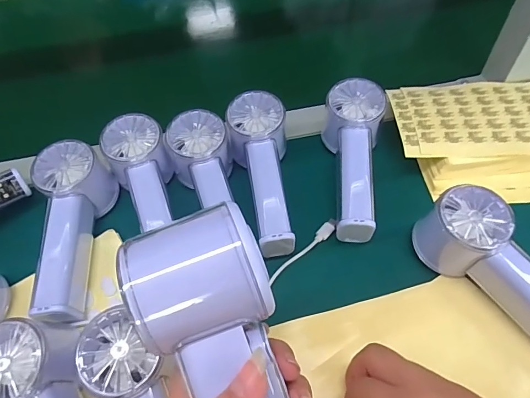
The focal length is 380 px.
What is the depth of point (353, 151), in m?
0.33
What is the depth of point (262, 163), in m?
0.33
